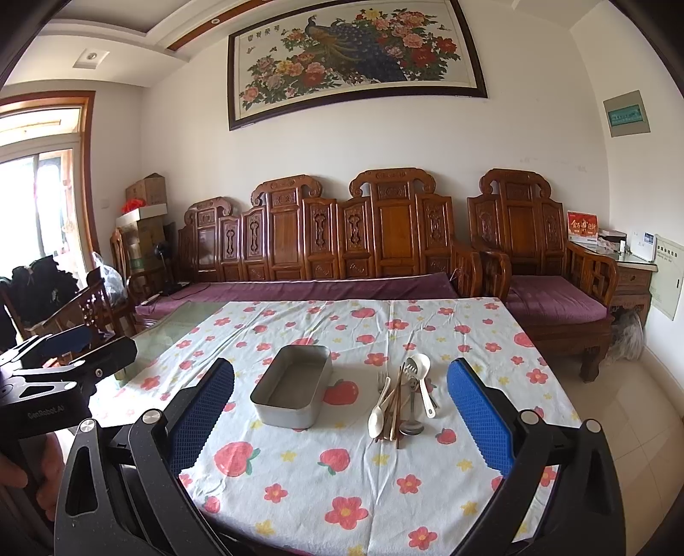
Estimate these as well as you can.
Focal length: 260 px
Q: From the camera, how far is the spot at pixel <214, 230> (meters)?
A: 1.83 m.
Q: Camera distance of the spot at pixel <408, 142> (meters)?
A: 1.39 m.
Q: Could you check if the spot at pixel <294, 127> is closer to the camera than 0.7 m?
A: No.
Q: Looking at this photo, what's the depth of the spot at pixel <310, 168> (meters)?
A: 1.59 m.
